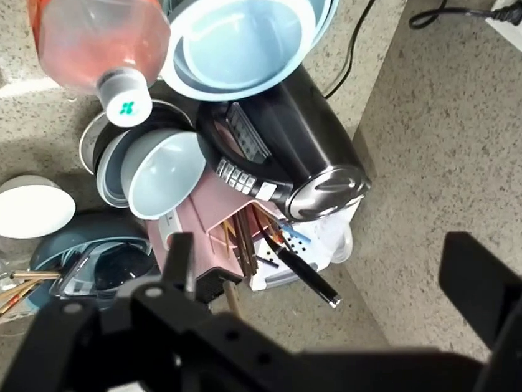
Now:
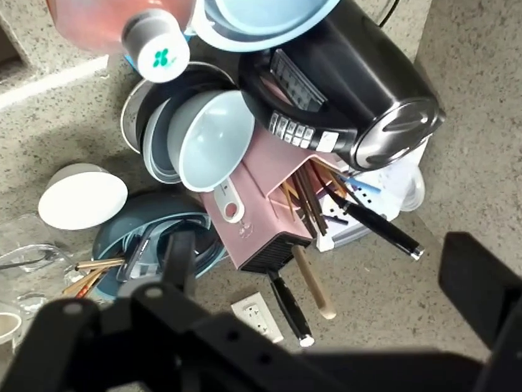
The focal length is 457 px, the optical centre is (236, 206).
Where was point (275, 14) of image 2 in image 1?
[236, 72]
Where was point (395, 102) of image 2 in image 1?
[328, 166]
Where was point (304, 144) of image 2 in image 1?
[245, 190]
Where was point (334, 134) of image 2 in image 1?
[272, 186]
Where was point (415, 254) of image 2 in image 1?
[333, 303]
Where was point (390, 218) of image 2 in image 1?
[320, 267]
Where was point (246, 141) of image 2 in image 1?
[195, 179]
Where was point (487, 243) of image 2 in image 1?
[401, 302]
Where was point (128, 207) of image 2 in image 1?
[73, 223]
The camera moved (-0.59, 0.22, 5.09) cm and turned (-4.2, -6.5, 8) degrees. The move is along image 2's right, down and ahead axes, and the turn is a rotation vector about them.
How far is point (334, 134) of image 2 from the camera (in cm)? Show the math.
In image 1: (272, 186)
Lens distortion: small
Without the rotation = (272, 186) rotated by (4.2, 6.5, -8) degrees = (320, 143)
Parallax in x = 320 - 334 = -14 px
Pixels from centre = 320 - 236 = 84 px
Depth = (focal length · move right - pixels from centre · move ahead) / parallax = (457 · (-0.59) - 84 · 5.09) / (-14) = (-269.63 - 427.56) / (-14) = -697.19 / (-14) = 49.8 cm
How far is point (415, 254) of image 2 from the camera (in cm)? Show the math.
In image 1: (333, 303)
Lens distortion: small
Without the rotation = (333, 303) rotated by (4.2, 6.5, -8) degrees = (398, 253)
Parallax in x = 398 - 415 = -17 px
Pixels from centre = 398 - 236 = 162 px
Depth = (focal length · move right - pixels from centre · move ahead) / parallax = (457 · (-0.59) - 162 · 5.09) / (-17) = (-269.63 - 824.58) / (-17) = -1094.21 / (-17) = 64.4 cm
